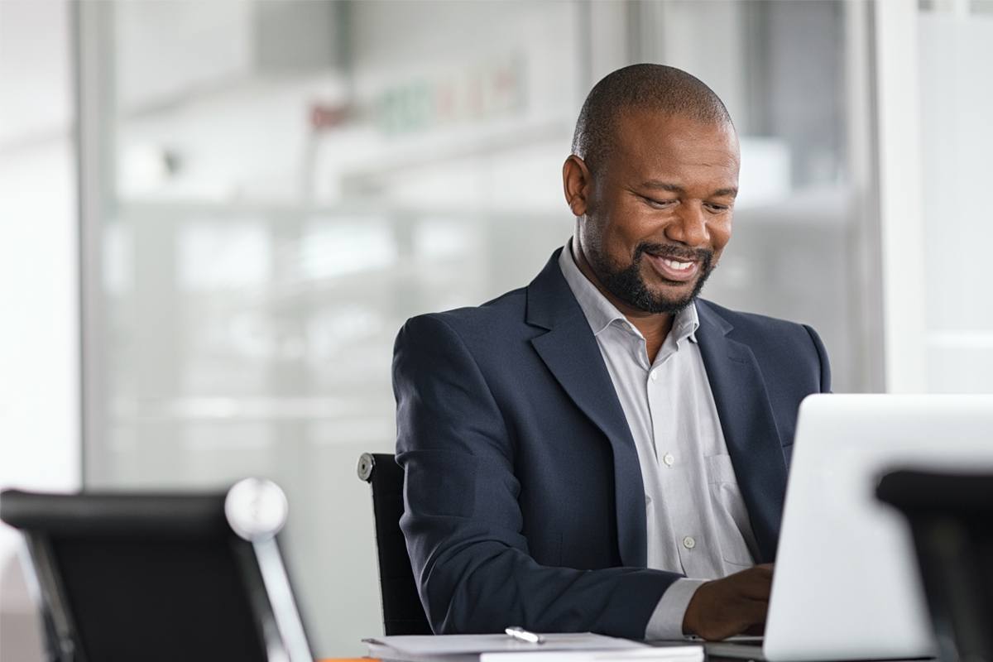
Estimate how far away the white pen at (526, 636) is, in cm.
299.7
